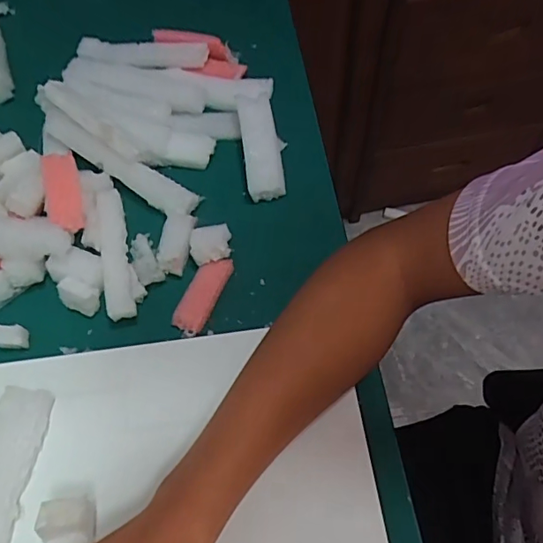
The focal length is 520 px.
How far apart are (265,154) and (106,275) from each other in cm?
17.8

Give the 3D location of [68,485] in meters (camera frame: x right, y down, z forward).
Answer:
(-0.144, 0.151, 0.353)

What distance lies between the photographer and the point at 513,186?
11.71 inches

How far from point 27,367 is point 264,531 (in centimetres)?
21.9

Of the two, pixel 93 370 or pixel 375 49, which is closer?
pixel 93 370

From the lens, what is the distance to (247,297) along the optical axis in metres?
0.435

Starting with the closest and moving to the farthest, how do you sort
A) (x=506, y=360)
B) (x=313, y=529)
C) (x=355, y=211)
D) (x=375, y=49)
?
(x=313, y=529) → (x=375, y=49) → (x=506, y=360) → (x=355, y=211)

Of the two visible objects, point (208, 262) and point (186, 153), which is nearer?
point (208, 262)

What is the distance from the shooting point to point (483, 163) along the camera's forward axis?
3.845 ft

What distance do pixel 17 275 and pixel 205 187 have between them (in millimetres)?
179

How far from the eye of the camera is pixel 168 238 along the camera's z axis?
0.434m

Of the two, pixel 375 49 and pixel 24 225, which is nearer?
pixel 24 225

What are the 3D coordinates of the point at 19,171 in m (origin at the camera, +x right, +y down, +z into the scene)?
(-0.225, -0.089, 0.460)

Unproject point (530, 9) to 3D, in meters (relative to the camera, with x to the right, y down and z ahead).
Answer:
(0.408, -0.413, 0.862)

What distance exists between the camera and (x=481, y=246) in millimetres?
306

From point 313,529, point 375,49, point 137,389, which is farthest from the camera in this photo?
point 375,49

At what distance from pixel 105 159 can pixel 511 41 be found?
746 mm

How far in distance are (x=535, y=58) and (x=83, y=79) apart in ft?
2.482

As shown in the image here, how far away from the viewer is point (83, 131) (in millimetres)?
470

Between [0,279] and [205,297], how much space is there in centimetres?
17.1

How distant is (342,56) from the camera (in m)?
1.074

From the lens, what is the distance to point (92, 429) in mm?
374

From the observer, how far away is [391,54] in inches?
35.07
